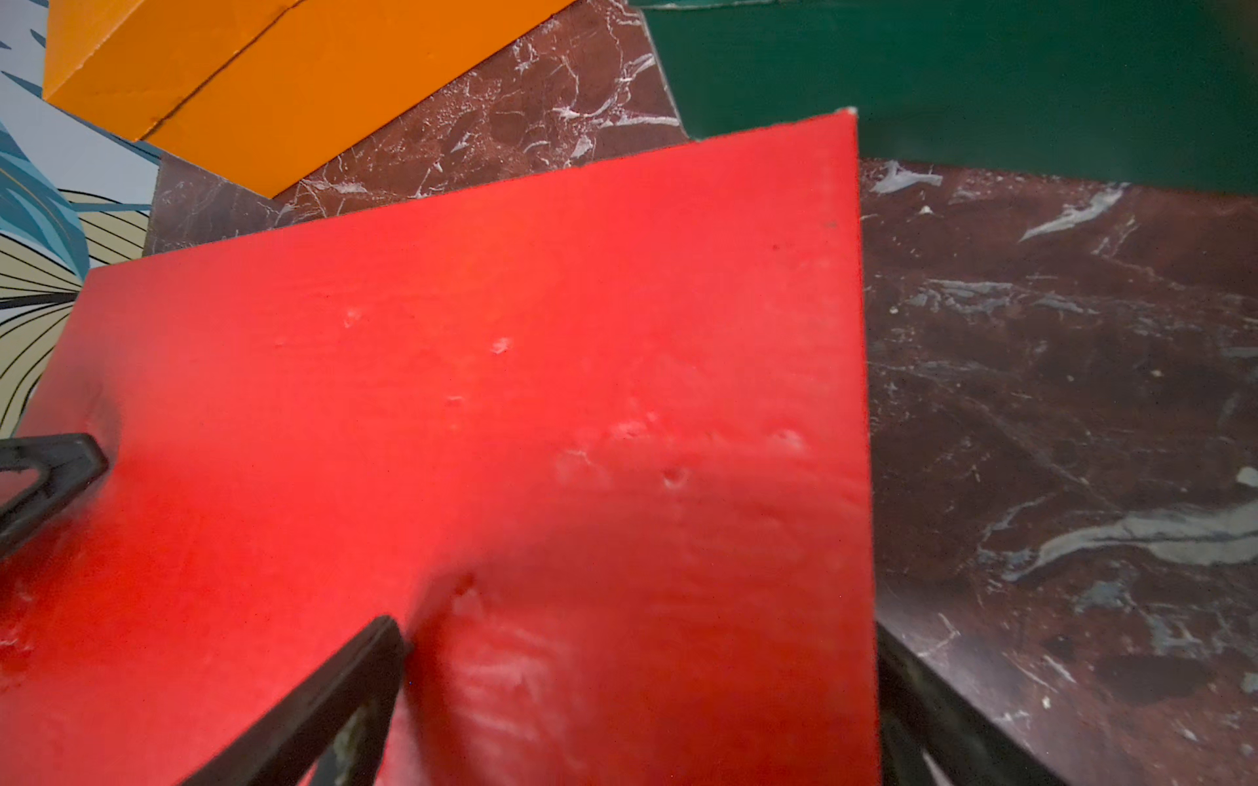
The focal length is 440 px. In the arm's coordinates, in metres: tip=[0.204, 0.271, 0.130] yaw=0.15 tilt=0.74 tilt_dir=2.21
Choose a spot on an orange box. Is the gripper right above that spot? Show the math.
Orange box: pixel (251, 86)
Where the gripper would land: (621, 638)
Offset right in the image: about -0.269 m
Offset up in the image: about 0.253 m
Image right, in the arm's axes = (cos(yaw), sin(yaw)) = (cos(0.15), sin(0.15)) = (0.989, 0.149)
Image up, in the arm's axes = (-sin(yaw), cos(yaw)) = (-0.149, 0.989)
Move = offset right * image right + offset up * image up = -0.269 * (0.989, 0.149) + 0.253 * (-0.149, 0.989) = (-0.304, 0.210) m
Target = tip + move = (0.204, 0.271) + (-0.304, 0.210) = (-0.100, 0.481) m
Length of the move = sqrt((-0.304)^2 + 0.210^2) = 0.369 m
Lined up (within 0.02 m)? 0.369 >= 0.02, so no
